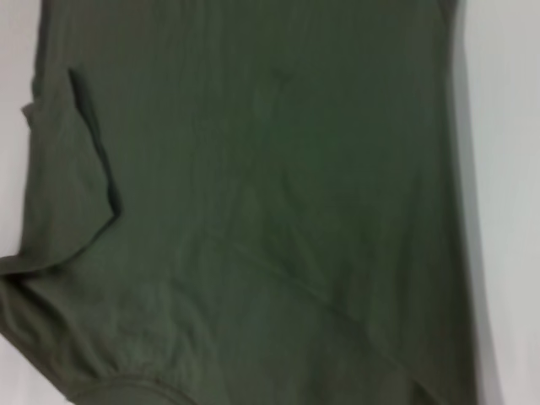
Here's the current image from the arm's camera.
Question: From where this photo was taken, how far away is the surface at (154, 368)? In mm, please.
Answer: about 390mm

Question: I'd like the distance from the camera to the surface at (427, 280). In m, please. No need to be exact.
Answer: about 0.25m

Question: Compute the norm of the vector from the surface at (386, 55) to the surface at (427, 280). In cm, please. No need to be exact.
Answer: about 12cm

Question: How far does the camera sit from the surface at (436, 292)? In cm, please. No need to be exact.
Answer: about 25cm

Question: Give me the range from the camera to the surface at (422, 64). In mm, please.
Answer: about 264mm

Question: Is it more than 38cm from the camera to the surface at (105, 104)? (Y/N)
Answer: Y

